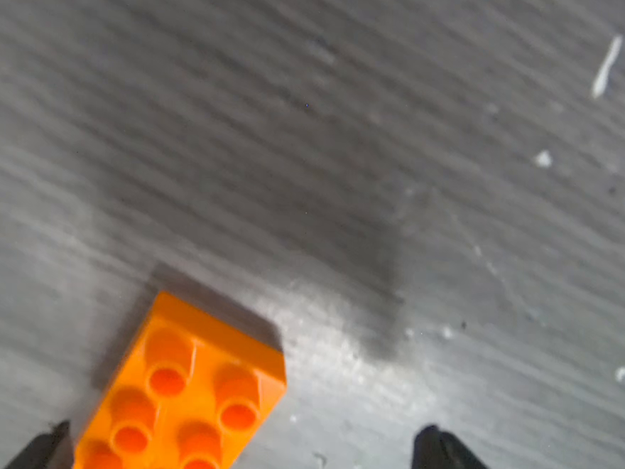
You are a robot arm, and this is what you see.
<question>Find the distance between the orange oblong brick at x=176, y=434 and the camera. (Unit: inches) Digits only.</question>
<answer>3.9</answer>
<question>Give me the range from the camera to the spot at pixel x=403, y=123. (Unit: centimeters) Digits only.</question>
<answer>9.1</answer>
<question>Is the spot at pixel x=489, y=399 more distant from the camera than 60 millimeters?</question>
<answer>yes</answer>
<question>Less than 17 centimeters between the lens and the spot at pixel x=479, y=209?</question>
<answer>yes</answer>
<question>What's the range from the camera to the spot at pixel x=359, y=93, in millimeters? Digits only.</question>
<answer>88</answer>
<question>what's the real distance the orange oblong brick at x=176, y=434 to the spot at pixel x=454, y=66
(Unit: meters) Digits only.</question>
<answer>0.087</answer>
